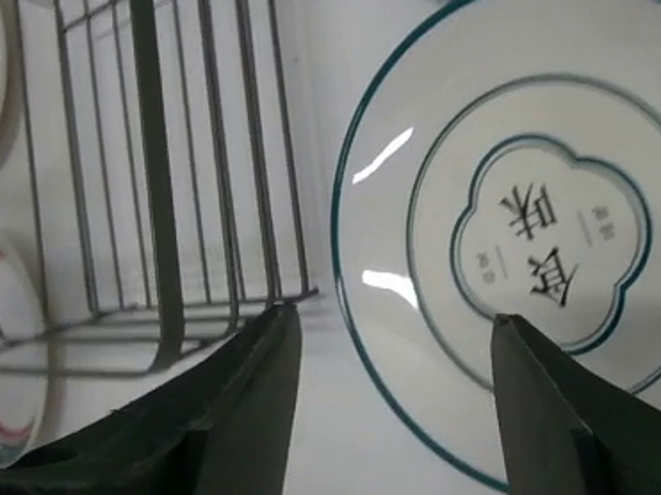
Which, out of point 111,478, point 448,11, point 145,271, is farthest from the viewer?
point 145,271

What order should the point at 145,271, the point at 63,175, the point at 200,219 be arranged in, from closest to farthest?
the point at 200,219 → the point at 145,271 → the point at 63,175

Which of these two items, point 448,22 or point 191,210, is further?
point 191,210

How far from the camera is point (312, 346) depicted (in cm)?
37.0

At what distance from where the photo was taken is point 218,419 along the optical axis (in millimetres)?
90

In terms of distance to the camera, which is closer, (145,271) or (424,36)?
(424,36)

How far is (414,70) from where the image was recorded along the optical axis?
31.0 cm

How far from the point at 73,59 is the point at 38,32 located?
0.058 meters

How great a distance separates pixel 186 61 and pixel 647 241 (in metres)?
0.294

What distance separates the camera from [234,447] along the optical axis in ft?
0.317

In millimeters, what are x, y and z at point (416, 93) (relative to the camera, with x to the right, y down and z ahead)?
(39, -69, 311)

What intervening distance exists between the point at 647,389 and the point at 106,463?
0.733ft

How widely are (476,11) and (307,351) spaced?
191 millimetres

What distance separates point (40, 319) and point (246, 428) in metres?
0.514

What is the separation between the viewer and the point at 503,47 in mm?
278

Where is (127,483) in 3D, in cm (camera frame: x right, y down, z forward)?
(-1.7, 2.0, 6.3)

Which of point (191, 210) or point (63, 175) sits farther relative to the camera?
point (63, 175)

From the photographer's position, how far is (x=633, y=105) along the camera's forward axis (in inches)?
9.60

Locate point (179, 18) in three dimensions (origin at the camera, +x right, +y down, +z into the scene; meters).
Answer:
(-0.091, -0.138, 0.430)

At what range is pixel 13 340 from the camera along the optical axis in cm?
61.4

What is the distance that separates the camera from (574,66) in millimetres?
258

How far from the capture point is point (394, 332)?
1.083 ft

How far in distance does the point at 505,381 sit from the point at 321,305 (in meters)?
0.239
